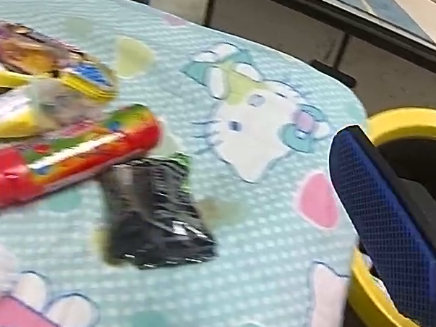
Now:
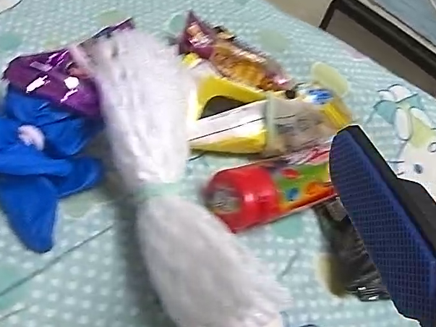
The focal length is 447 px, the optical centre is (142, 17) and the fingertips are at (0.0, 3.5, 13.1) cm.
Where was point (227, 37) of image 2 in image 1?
[22, 32]
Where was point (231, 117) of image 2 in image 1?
out of view
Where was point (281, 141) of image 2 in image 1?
[51, 120]
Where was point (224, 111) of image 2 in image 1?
out of view
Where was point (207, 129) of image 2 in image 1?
out of view
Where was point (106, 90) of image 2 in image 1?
out of view
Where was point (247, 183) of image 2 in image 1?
[0, 163]
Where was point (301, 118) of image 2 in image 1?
[59, 95]
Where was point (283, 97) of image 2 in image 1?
[49, 78]
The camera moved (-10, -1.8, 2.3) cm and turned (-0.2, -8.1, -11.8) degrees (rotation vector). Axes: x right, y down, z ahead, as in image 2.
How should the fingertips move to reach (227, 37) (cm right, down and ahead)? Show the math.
Same point in image 1: (22, 32)
Lens distortion: small
Corrected for the turn = (22, 32) rotated by (0.2, 8.1, 11.8) degrees = (87, 12)
Disparity in x = 87 − 227 = -140 px
Pixels from centre = 87 − 142 = -55 px
Depth = (focal length × move right − pixels from centre × move ahead) ÷ disparity = (447 × (-10) − (-55) × 2.3) ÷ (-140) = (-4470 − (-126.5)) ÷ (-140) = -4343.5 ÷ (-140) = 31.0 cm
Right of the camera = (x − centre x) × depth ÷ focal length = (227 − 142) × 31.0 ÷ 447 = 5.9 cm
Down from the camera = (y − centre y) × depth ÷ focal length = (37 − 17) × 31.0 ÷ 447 = 1.4 cm
From the fingertips = (right, down, depth) − fingertips = (5.9, 1.4, 31.0) − (0.0, 3.5, 13.1) = (5.9, -2.1, 17.9) cm
Would the fingertips close on that exact spot? no
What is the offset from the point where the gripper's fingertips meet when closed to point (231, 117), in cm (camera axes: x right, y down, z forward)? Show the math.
Same point in image 1: out of view, so can't triangulate
Depth ≈ 22.3 cm
Right of the camera = (x − centre x) × depth ÷ focal length = (231 − 142) × 22.3 ÷ 447 = 4.4 cm
Down from the camera = (y − centre y) × depth ÷ focal length = (117 − 17) × 22.3 ÷ 447 = 5.0 cm
From the fingertips = (right, down, depth) − fingertips = (4.4, 5.0, 22.3) − (0.0, 3.5, 13.1) = (4.4, 1.5, 9.2) cm
Would the fingertips close on that exact spot? no
